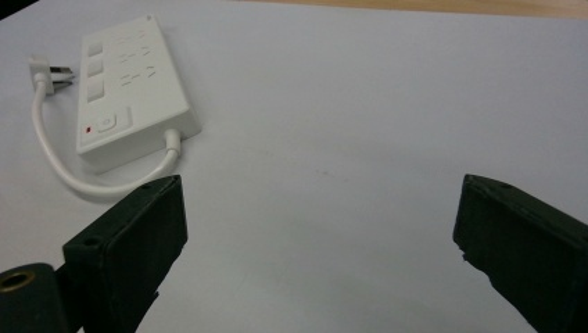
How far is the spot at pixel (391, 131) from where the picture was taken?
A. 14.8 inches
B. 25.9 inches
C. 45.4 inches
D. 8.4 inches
D
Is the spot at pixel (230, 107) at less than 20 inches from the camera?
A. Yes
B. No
A
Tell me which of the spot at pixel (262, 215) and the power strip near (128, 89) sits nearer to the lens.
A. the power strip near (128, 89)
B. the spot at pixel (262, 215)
B
